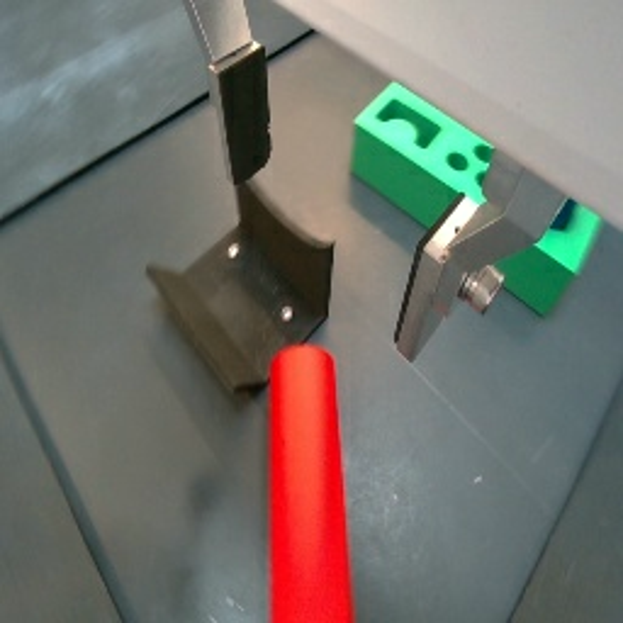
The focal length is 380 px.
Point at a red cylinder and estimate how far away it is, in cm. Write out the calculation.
Location: (307, 492)
Edges: (268, 483), (344, 483)
Apparent size = 344 − 268 = 76 px
Actual size ≈ 4.9 cm
Depth = focal length × actual size ÷ apparent size = 380 × 4.9 ÷ 76 = 24.5 cm
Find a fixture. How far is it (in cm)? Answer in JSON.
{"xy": [249, 288], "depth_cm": 35.0}
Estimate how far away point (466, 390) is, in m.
0.317
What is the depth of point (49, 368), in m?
0.319
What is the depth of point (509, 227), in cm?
9.3
